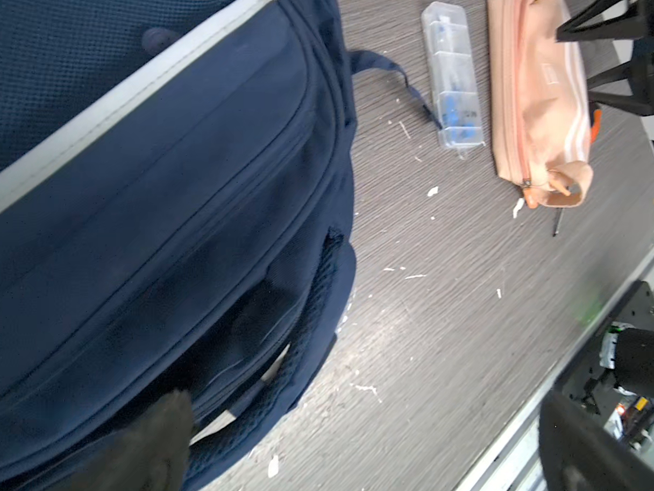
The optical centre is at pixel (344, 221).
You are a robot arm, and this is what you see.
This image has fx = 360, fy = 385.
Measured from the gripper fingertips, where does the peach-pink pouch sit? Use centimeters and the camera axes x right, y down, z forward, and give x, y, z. (18.7, -16.4, 28.1)
